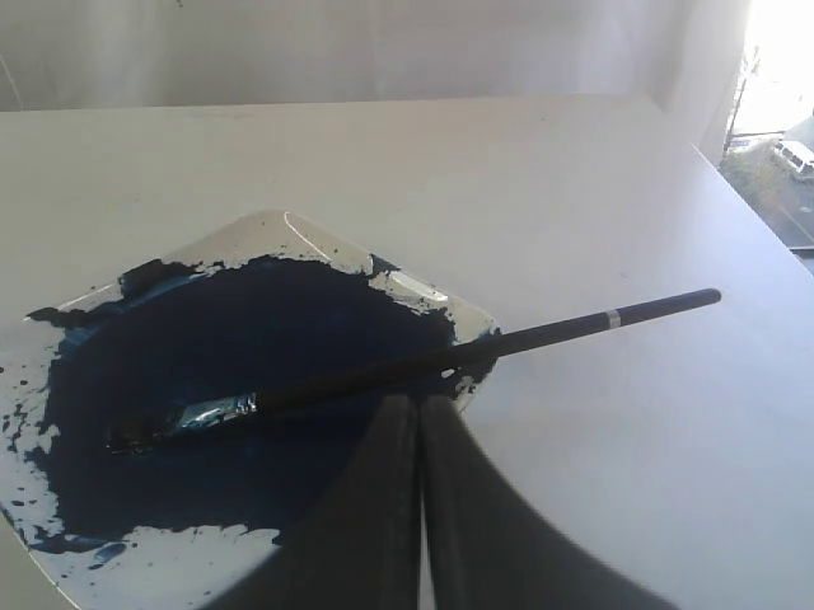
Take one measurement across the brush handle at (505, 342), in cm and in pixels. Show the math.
Actual size ≈ 23.8 cm
Edges: (257, 404), (716, 290)
Size in the image = √((716 - 257)² + (404 - 290)²) = 473 px
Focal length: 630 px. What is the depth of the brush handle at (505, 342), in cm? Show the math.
Depth = focal length · actual size / size in the image = 630 · 23.8 / 473 = 31.7 cm
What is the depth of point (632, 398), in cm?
33.2
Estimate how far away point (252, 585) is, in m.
0.066
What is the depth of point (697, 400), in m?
0.329
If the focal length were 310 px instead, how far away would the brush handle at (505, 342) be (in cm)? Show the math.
Depth = focal length · actual size / size in the image = 310 · 23.8 / 473 = 15.6 cm
